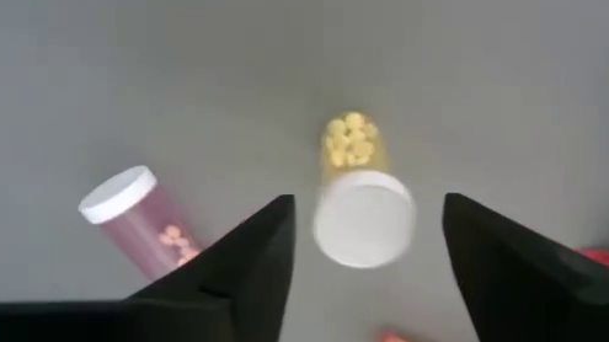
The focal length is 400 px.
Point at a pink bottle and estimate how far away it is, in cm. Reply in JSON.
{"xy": [142, 215], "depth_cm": 14.6}
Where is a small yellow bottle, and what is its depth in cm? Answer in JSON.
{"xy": [359, 190], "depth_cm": 8.8}
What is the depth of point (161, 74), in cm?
14.8
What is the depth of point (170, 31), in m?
0.141
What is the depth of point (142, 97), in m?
0.152
